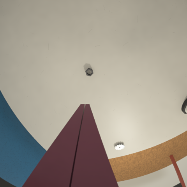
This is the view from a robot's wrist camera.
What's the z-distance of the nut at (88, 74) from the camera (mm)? 272 mm
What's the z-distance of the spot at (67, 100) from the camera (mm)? 319 mm
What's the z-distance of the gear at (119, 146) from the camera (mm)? 420 mm
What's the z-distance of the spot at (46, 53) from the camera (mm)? 250 mm
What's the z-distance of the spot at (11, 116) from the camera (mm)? 432 mm
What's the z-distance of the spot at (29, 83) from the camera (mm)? 293 mm
